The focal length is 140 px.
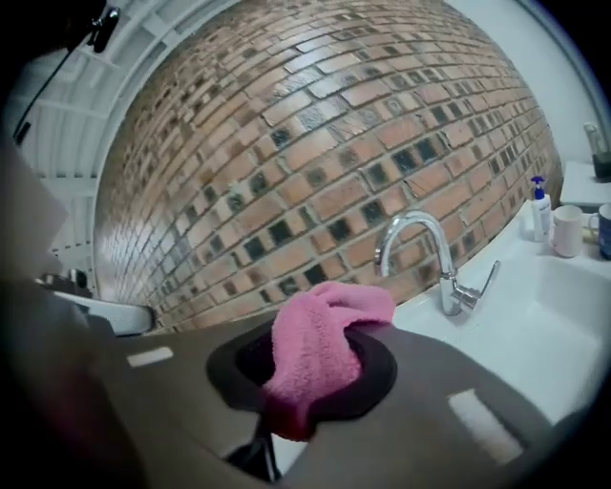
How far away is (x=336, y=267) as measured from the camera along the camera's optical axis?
30.5 cm

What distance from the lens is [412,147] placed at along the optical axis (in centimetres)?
22.9

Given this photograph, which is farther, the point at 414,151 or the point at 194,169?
the point at 194,169

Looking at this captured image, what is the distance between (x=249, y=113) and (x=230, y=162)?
131mm

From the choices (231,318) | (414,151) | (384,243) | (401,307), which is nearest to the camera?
(384,243)

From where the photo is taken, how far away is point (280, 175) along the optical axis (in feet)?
0.927

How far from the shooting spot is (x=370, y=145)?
0.244 meters

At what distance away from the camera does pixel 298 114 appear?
24.9cm

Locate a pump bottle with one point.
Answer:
(540, 206)

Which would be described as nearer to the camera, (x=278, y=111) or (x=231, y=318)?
(x=278, y=111)

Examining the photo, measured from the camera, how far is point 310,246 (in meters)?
0.304

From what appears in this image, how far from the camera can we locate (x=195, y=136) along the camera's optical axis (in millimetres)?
288

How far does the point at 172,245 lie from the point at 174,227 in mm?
65

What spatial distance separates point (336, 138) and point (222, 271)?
419mm

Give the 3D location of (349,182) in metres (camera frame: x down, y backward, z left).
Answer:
(-0.118, -0.266, -0.086)

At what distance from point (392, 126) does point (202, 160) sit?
0.458m

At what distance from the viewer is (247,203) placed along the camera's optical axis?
12.01 inches

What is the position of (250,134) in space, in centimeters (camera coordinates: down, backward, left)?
(-24.7, -27.1, 12.6)
